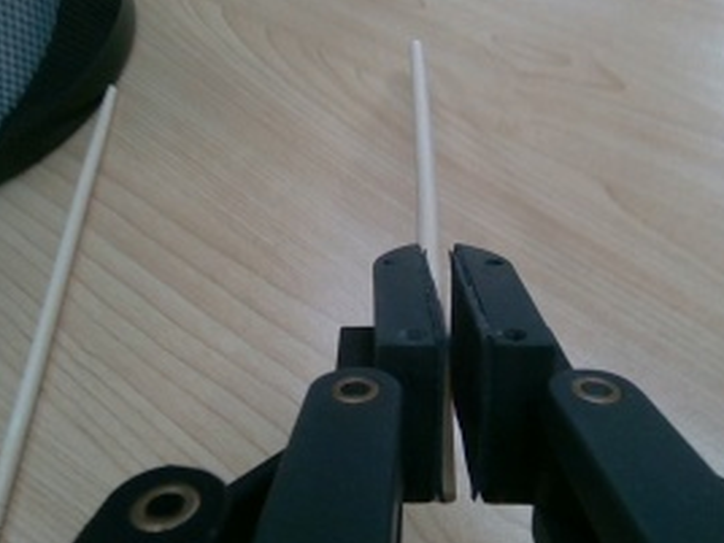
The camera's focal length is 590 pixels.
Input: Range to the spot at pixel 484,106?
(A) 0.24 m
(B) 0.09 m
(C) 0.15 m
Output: (A)
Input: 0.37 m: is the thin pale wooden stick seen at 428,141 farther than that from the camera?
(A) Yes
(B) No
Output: (B)
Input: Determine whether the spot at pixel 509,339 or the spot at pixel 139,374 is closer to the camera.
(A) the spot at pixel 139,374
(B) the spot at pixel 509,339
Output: (B)
